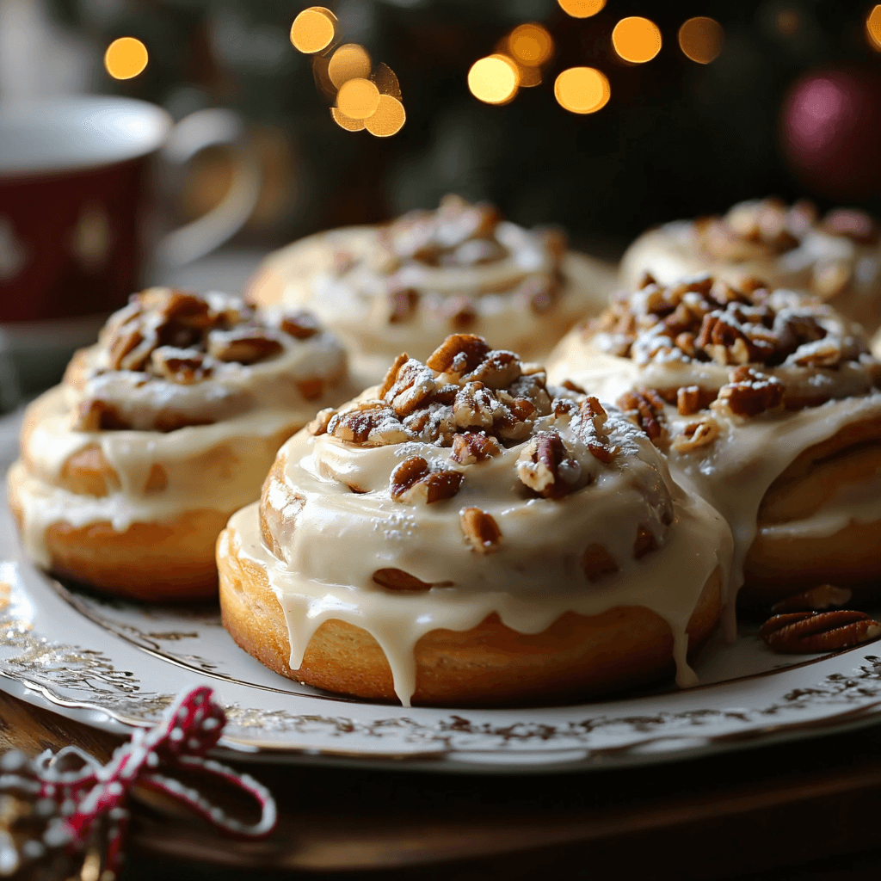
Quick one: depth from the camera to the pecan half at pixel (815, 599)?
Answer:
385 mm
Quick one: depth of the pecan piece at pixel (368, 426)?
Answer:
364 mm
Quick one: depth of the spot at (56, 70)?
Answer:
801 mm
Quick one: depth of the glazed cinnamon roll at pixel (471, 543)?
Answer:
343 mm
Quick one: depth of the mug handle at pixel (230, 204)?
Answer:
649 mm
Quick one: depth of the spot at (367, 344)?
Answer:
517 mm
